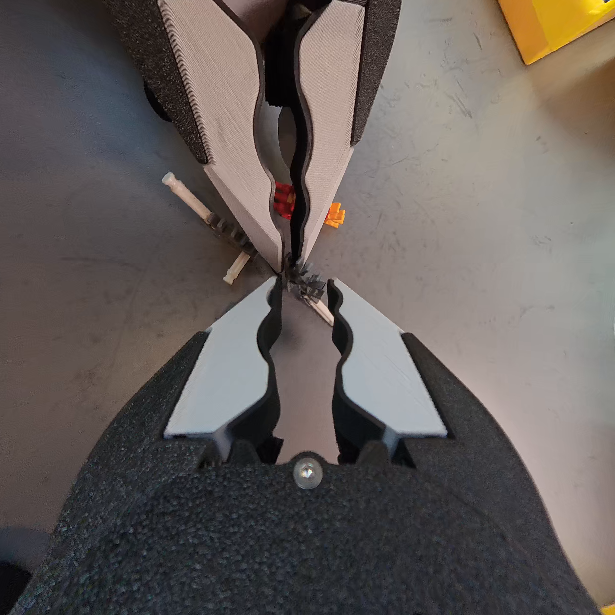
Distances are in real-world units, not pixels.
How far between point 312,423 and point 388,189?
0.557 ft

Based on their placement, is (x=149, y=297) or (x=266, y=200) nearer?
(x=266, y=200)

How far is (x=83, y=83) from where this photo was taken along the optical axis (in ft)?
0.448

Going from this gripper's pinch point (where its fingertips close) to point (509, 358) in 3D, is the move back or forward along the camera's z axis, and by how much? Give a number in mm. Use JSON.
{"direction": "forward", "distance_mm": 60}

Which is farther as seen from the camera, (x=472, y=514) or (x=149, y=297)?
(x=149, y=297)

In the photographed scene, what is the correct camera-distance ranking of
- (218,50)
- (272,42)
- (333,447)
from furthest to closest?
1. (333,447)
2. (272,42)
3. (218,50)

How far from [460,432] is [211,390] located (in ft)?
0.216

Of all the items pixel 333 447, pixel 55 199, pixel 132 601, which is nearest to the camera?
pixel 132 601

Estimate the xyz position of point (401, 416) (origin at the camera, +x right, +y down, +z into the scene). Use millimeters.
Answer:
(24, 28, 67)

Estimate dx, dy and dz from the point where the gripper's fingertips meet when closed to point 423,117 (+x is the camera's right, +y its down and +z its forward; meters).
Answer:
(0.087, -0.128, 0.041)

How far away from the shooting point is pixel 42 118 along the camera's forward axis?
0.431 feet

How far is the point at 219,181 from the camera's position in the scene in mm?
101

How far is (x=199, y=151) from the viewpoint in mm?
92

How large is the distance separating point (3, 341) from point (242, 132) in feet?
0.499

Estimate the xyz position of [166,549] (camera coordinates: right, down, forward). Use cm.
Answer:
(-2.3, 3.9, 4.2)

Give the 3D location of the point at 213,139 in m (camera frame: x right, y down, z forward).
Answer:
(-0.033, -0.059, 0.091)

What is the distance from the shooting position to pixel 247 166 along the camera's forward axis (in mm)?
101

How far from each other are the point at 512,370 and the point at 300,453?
0.187 meters

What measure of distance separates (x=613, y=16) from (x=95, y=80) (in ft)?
1.371

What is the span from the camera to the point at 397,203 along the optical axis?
0.613ft

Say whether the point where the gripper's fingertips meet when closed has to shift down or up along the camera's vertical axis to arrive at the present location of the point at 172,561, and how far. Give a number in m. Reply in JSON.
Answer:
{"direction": "down", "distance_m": 0.055}

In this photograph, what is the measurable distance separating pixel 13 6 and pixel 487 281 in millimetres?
329

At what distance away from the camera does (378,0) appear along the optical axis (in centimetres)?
8.7

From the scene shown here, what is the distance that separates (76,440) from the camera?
133 mm

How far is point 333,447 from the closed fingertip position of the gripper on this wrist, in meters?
0.111

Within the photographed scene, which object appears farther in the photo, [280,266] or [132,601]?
[280,266]

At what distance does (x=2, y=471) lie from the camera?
0.410 feet
